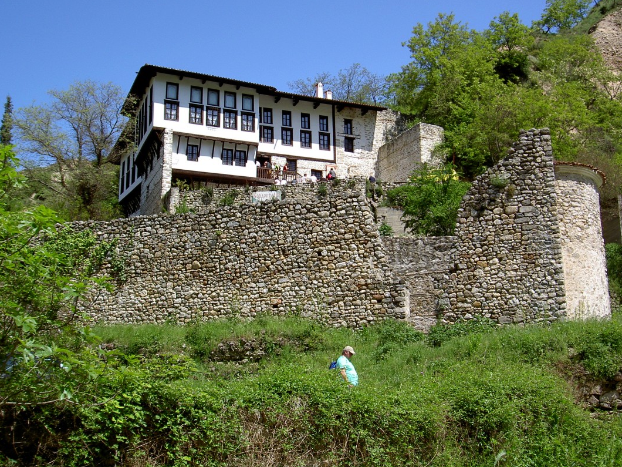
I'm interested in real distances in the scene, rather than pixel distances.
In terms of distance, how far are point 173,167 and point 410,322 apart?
20191 mm

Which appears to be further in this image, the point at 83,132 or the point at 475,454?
the point at 83,132

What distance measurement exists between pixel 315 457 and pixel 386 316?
27.7 feet

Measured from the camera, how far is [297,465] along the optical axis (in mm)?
8974

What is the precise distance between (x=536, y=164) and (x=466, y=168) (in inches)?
745

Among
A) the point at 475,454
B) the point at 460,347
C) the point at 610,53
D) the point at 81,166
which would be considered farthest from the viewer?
the point at 610,53

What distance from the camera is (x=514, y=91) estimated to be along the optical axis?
1416 inches

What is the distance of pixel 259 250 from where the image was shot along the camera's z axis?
19172 millimetres

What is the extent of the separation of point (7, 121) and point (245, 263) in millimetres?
29739

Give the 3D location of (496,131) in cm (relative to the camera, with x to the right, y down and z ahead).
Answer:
(998, -547, 3198)

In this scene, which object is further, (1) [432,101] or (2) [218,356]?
(1) [432,101]

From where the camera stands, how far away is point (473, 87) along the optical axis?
39736mm

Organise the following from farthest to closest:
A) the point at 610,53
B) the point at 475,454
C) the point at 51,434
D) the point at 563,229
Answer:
the point at 610,53, the point at 563,229, the point at 475,454, the point at 51,434

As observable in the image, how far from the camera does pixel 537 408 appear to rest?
415 inches

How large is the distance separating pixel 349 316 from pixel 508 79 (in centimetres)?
3372

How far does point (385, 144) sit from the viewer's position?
141ft

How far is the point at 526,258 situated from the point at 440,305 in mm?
2658

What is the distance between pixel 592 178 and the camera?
57.2 feet

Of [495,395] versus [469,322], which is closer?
[495,395]

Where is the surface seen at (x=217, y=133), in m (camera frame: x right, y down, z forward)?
(-5.46, -5.87, 35.18)

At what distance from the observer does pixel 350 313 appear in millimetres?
17661

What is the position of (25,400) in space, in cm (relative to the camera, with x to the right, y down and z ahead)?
(-345, 201, 727)

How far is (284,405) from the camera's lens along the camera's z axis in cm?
919
